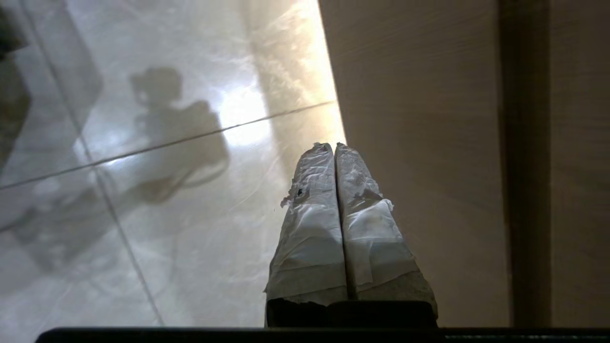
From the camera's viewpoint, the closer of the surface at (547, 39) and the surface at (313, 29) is the surface at (547, 39).
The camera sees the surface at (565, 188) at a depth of 0.185 meters.
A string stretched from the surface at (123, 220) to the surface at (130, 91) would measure 0.235 meters.
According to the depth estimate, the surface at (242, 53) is 0.572 meters from the camera.
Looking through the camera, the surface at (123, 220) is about 0.573 meters away.
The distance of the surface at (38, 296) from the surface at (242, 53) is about 0.573 meters.
